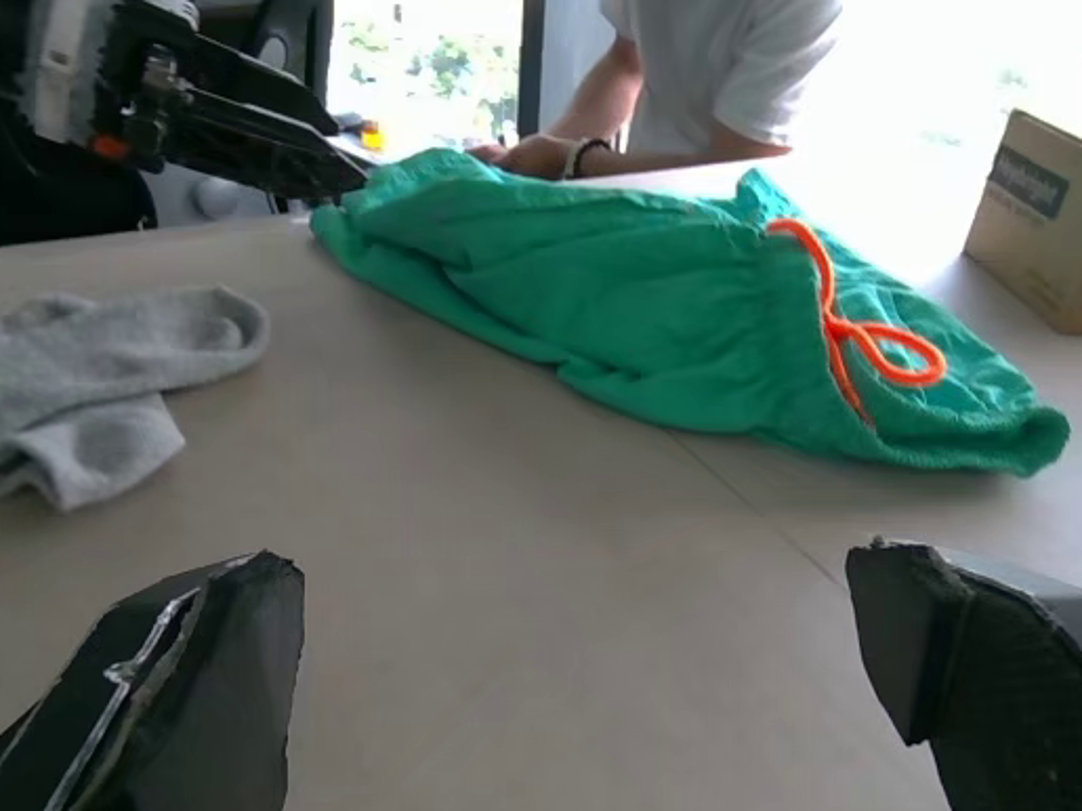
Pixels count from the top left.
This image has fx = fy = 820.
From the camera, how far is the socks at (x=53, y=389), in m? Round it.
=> 0.35 m
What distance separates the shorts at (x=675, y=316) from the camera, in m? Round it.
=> 0.37 m
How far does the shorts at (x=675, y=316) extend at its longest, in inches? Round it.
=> 15 in
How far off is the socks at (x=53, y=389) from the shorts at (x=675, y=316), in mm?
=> 273 mm
